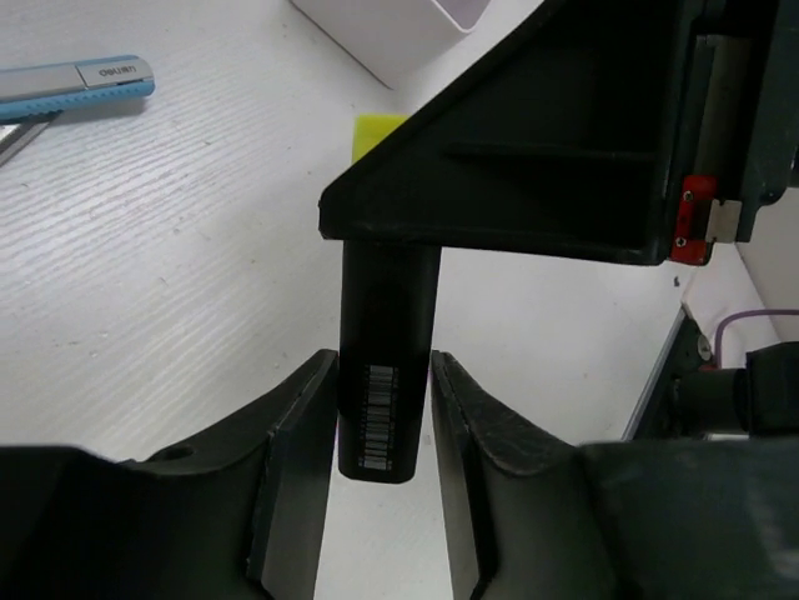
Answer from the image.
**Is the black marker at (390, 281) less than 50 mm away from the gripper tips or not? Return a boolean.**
true

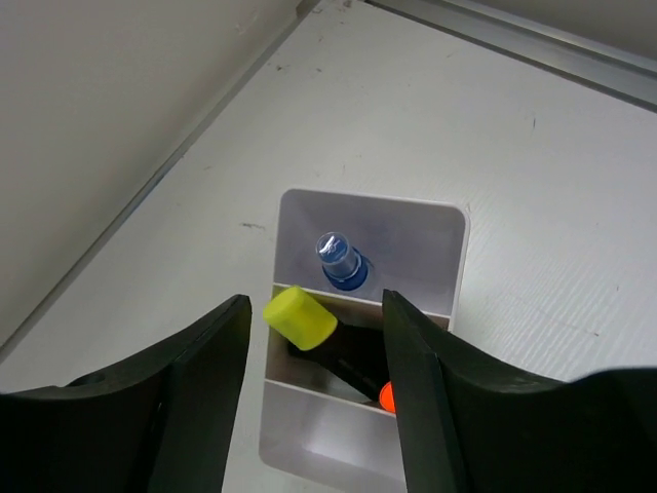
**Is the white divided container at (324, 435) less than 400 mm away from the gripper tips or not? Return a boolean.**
true

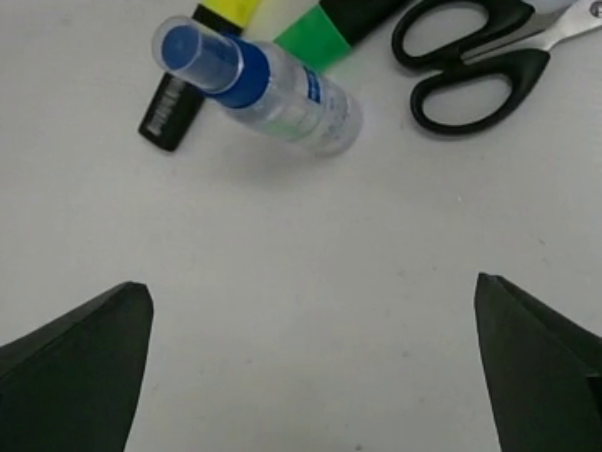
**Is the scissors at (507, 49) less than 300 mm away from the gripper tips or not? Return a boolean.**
true

